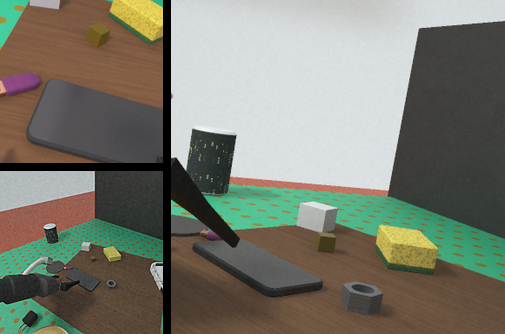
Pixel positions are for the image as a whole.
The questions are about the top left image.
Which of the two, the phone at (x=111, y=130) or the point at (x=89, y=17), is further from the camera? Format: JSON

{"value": "point at (x=89, y=17)"}

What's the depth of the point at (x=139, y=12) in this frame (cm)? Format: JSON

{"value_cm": 28.3}

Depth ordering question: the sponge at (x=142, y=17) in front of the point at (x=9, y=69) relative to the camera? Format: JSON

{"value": false}

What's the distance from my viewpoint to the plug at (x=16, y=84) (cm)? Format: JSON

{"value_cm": 17.3}

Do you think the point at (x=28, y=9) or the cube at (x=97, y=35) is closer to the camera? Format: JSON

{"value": "cube at (x=97, y=35)"}

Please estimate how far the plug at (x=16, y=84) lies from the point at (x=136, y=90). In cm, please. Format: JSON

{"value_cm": 12.5}

